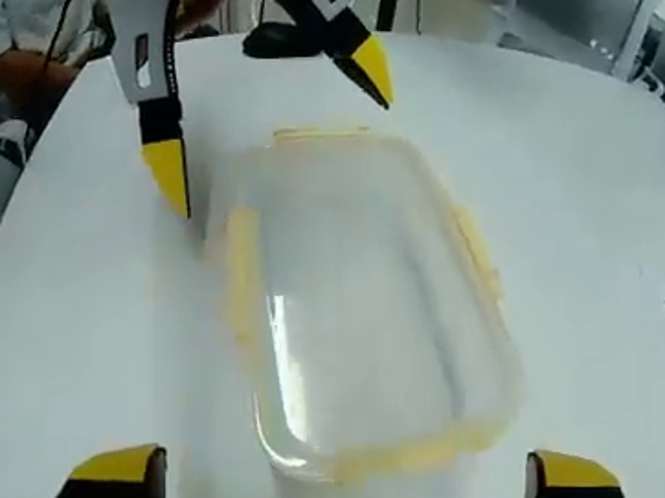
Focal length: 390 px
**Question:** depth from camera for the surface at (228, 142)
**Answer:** about 32.1 cm

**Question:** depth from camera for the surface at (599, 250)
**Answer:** about 28.3 cm

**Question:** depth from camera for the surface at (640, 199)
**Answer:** about 34.2 cm

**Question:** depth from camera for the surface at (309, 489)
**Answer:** about 16.5 cm

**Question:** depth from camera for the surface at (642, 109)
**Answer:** about 54.1 cm

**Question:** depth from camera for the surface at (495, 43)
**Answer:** about 103.7 cm

